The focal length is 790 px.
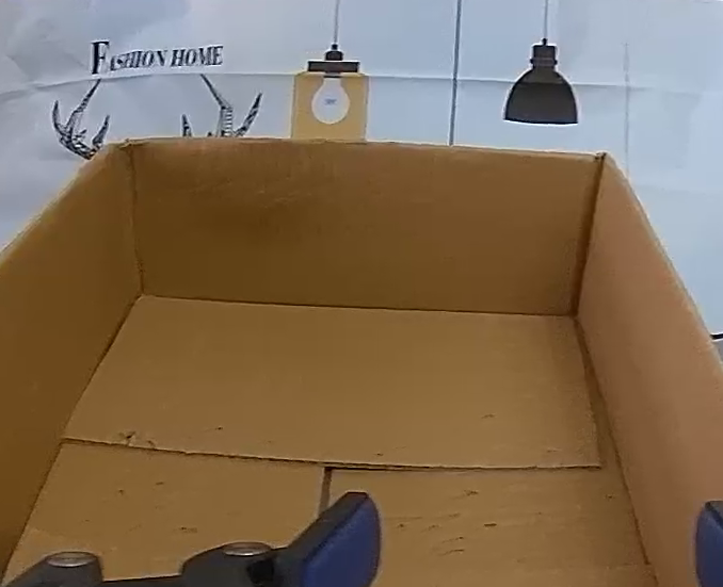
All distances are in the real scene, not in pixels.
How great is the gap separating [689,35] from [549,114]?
0.438ft

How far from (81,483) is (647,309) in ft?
0.873

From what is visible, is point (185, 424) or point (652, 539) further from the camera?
point (185, 424)

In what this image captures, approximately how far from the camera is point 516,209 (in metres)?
0.424

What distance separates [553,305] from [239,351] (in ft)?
0.594

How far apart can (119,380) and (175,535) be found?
114 millimetres

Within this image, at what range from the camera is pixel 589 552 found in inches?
11.96

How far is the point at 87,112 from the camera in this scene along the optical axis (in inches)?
25.30

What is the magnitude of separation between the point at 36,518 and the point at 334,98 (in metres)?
0.407

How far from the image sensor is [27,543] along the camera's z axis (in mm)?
314

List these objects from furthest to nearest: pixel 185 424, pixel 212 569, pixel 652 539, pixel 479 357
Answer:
pixel 479 357 → pixel 185 424 → pixel 652 539 → pixel 212 569

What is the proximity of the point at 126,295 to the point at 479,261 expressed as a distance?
0.677 feet

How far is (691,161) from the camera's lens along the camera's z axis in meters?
0.574

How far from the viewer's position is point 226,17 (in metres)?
0.624

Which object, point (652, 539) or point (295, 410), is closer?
point (652, 539)

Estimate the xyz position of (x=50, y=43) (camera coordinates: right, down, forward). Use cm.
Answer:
(-28.1, -21.6, 64.1)

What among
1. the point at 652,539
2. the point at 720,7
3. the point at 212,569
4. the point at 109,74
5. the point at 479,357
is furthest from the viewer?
the point at 109,74

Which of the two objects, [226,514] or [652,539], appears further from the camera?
[226,514]

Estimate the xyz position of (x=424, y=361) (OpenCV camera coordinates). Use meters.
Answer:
(0.034, 0.036, 0.423)

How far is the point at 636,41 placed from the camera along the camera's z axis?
1.913 feet

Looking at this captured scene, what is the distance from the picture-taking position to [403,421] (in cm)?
38.2

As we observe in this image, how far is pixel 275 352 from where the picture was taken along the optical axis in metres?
0.433

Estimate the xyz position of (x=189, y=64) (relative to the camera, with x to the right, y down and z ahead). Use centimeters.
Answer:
(-14.8, -18.7, 63.2)
